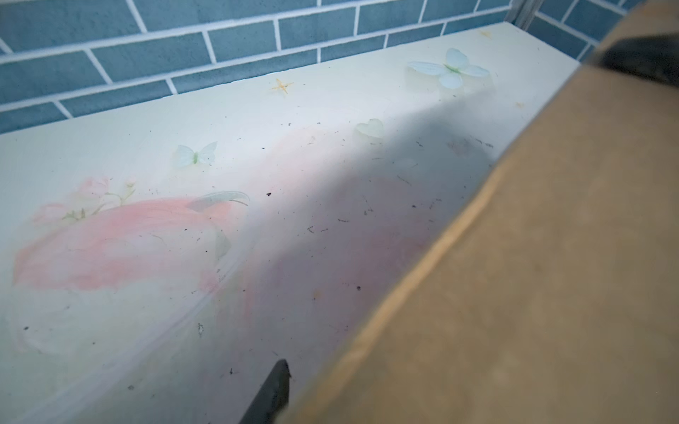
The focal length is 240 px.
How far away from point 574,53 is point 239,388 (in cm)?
70.9

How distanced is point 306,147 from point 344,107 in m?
0.09

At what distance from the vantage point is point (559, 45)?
0.45 metres

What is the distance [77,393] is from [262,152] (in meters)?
0.23

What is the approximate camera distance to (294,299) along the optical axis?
0.18m

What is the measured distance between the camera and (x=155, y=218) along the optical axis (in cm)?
21.7

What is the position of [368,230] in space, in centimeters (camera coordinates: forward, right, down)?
(21.6, 3.5, 0.0)

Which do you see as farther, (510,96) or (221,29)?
(510,96)

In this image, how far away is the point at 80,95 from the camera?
0.963ft

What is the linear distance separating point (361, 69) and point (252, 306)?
342mm

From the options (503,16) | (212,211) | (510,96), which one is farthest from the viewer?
(503,16)

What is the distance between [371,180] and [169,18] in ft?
0.96

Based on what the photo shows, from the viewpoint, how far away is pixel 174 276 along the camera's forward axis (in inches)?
7.48

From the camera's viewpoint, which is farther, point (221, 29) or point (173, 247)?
point (221, 29)

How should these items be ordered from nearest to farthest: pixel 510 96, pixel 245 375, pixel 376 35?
pixel 245 375
pixel 510 96
pixel 376 35

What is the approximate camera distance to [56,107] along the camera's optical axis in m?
0.29

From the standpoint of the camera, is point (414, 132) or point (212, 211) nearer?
point (212, 211)

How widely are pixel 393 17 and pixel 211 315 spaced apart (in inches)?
18.80

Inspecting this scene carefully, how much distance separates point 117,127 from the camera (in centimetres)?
27.4

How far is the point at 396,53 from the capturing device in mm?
379

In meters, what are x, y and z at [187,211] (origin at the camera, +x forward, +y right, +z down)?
(0.221, -0.133, -0.018)

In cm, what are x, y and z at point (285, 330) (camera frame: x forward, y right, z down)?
(17.2, -3.2, 6.7)

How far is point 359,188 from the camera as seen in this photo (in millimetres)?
240
